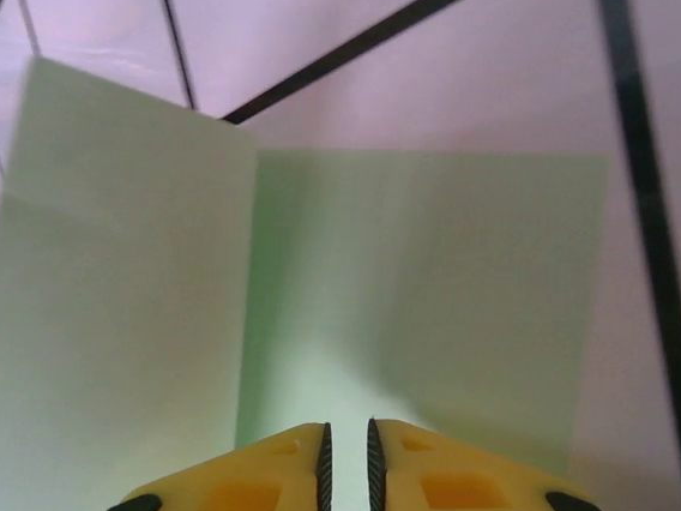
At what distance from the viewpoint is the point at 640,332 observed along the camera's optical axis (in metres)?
0.068

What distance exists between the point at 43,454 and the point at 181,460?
0.028 metres

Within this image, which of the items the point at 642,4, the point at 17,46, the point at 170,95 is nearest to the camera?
the point at 642,4

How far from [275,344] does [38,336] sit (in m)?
0.059

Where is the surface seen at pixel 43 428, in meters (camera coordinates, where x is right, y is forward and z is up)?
(-0.053, 0.082, -0.031)

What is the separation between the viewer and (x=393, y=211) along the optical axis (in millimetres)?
93

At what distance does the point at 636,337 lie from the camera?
69mm

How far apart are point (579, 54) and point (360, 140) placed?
0.041m

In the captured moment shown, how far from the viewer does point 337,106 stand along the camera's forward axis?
0.097 m

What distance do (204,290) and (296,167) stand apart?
3.4cm

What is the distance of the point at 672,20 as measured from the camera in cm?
6.0

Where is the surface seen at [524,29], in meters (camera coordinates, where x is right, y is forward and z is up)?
(0.027, 0.071, 0.034)

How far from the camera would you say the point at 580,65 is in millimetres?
67

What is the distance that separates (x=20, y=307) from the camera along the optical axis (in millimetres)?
79

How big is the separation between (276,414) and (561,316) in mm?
87

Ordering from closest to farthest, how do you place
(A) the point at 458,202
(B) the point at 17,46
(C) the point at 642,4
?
(C) the point at 642,4 → (A) the point at 458,202 → (B) the point at 17,46

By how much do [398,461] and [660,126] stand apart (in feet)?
0.194

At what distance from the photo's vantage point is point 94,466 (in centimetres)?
8.8

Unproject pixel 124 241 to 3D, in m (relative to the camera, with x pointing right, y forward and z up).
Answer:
(-0.041, 0.090, 0.003)

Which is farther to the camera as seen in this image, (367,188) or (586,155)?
(367,188)

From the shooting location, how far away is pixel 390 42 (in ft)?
0.284

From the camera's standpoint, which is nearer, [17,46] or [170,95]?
[170,95]

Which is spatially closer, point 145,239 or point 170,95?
point 145,239
